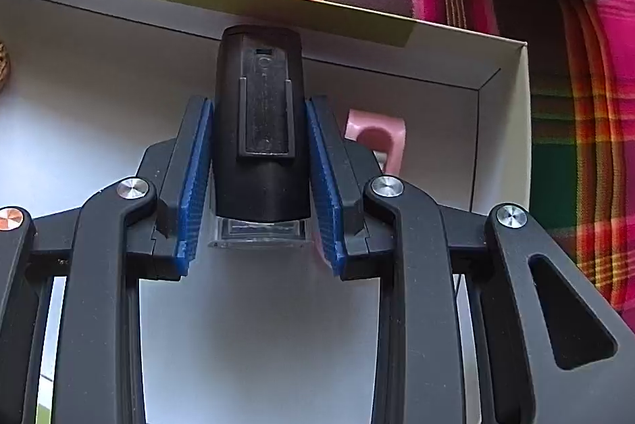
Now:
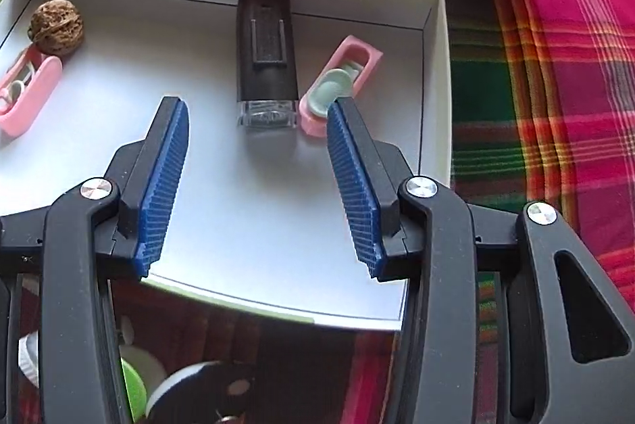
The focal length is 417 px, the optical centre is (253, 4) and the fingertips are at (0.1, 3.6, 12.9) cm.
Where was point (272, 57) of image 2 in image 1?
[271, 145]
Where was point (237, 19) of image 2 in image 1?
[219, 60]
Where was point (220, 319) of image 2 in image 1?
out of view
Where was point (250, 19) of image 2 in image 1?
[238, 74]
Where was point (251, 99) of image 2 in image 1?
[233, 217]
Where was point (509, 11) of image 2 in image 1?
[584, 69]
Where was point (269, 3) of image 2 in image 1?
[270, 48]
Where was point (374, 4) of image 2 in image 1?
[420, 58]
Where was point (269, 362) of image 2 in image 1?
out of view
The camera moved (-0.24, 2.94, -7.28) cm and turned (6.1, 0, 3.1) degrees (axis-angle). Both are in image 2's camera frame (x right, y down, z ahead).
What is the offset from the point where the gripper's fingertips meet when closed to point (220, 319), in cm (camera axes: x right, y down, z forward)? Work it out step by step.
Match in image 1: out of view, so can't triangulate
Depth ≈ 12.7 cm
Right of the camera ≈ -1.3 cm
Down from the camera ≈ 12.2 cm
From the fingertips = (right, down, depth) - fingertips = (-1.3, 12.2, 12.7) - (0.1, 3.6, 12.9) = (-1.4, 8.6, -0.2) cm
Is that point where the fingertips would close? no
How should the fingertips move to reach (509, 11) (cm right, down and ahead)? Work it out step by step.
Match in image 1: (584, 69)
Lens distortion: too large to triangulate
Depth ≈ 20.8 cm
Right of the camera ≈ 14.8 cm
Down from the camera ≈ 0.4 cm
From the fingertips = (right, down, depth) - fingertips = (14.8, 0.4, 20.8) - (0.1, 3.6, 12.9) = (14.7, -3.2, 7.9) cm
Is that point where the fingertips would close? no
